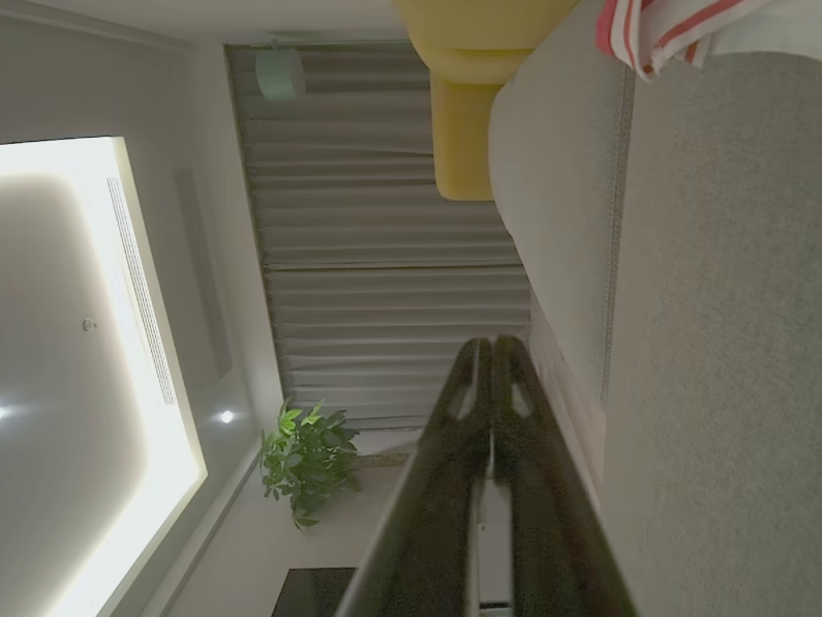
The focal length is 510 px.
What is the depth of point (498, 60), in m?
1.569
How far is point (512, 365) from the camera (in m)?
0.093
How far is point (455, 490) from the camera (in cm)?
7.2
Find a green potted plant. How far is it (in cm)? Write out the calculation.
Position in the image: (307, 459)
Edge pixels: (259, 467), (357, 461)
Apparent size = √((357 − 259)² + (467 − 461)²) = 98 px
Actual size ≈ 64.6 cm
Distance = focal length × actual size ÷ apparent size = 510 × 64.6 ÷ 98 = 336.2 cm
